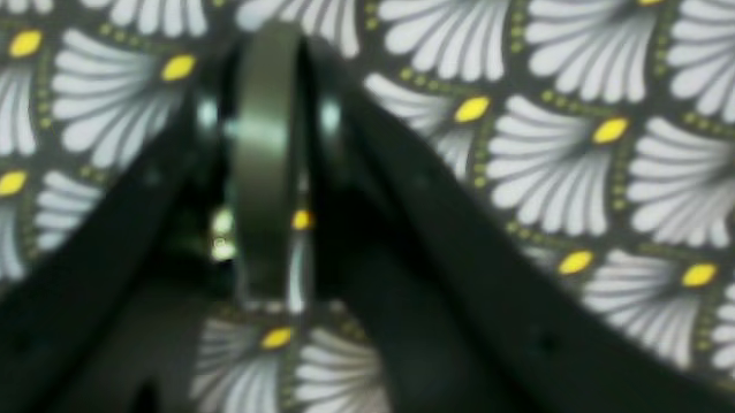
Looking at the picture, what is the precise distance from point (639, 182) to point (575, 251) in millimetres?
18

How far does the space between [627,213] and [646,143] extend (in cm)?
1.5

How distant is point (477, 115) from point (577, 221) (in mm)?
31

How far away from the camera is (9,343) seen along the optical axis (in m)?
0.056

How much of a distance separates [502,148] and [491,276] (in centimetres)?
6.0

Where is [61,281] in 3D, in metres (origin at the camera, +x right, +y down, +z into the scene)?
(-0.032, 0.008, 0.063)

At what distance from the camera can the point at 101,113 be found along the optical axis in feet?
0.364

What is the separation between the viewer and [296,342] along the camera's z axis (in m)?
0.134

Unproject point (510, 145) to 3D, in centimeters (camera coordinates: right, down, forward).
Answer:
(2.7, -1.2, 12.5)

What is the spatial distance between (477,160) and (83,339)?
85 mm

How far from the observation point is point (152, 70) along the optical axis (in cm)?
10.9

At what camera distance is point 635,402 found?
0.056m

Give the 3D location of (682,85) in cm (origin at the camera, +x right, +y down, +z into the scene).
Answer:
(5.9, -2.3, 12.6)

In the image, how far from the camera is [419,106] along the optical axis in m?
0.119

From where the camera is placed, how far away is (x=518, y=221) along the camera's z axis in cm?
13.0

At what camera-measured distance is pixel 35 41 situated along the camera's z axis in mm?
105

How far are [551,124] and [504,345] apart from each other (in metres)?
0.073

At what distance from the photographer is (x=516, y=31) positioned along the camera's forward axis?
0.116 meters
